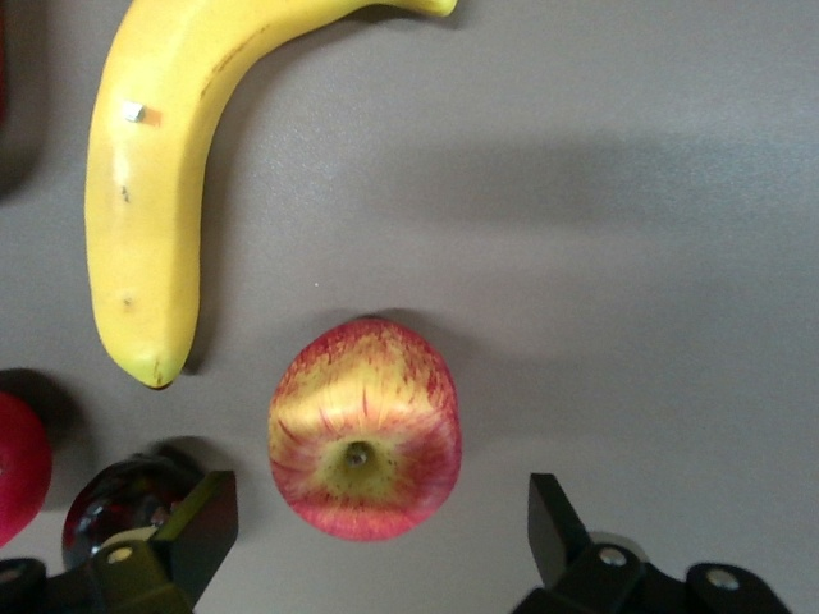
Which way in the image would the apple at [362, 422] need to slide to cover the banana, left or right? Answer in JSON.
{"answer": "left"}
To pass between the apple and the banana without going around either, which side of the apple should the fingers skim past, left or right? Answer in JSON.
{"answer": "left"}
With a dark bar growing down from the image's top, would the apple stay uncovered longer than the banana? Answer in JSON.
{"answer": "yes"}
